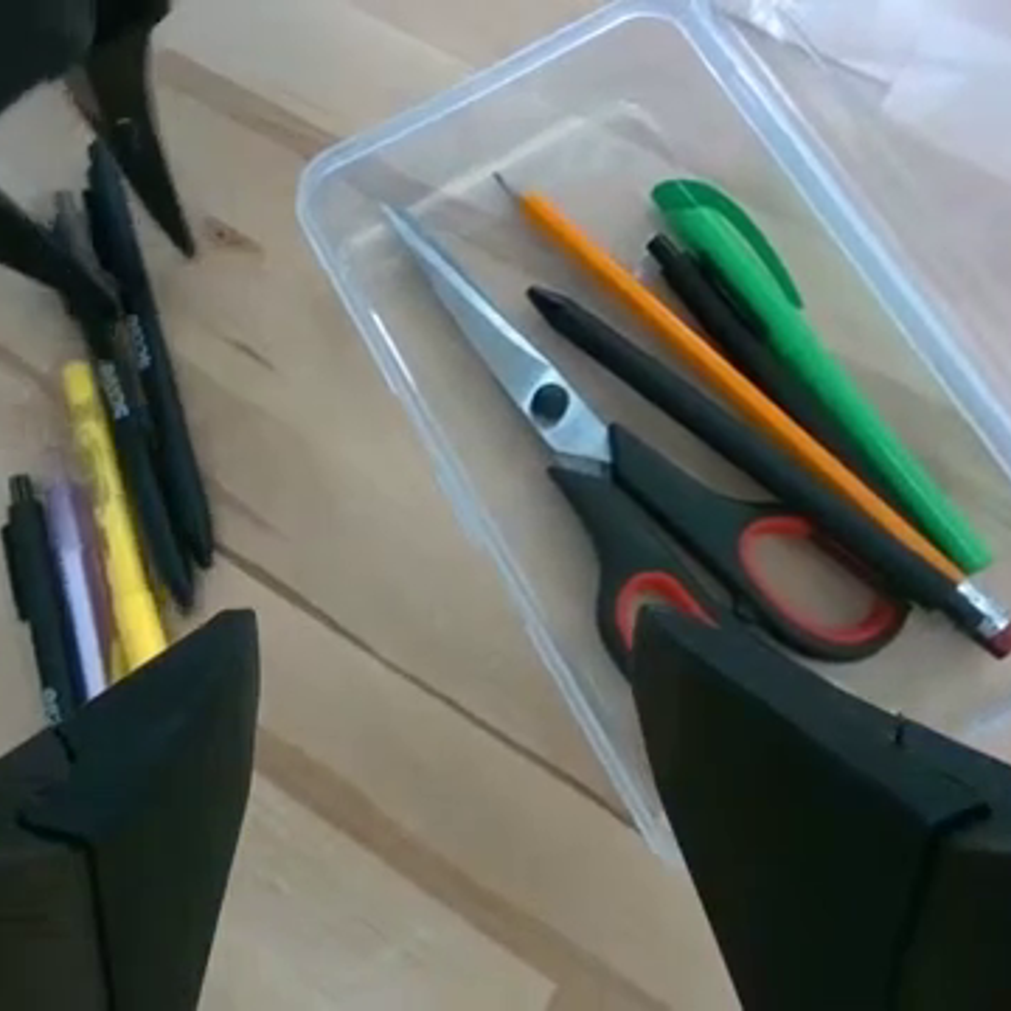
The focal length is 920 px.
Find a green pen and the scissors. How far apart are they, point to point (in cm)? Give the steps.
Green pen: pixel (711, 226), depth ~ 26.2 cm
Scissors: pixel (644, 506), depth ~ 25.0 cm
Gap across the image ~ 8.4 cm
Depth gap = 26.2 - 25.0 = 1.2 cm
Total distance = sqrt(gap across the image**2 + depth gap**2) = sqrt(8.4**2 + 1.2**2) = 8.5 cm
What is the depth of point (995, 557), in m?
0.245
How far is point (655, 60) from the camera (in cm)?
28.9
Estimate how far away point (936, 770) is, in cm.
6.8
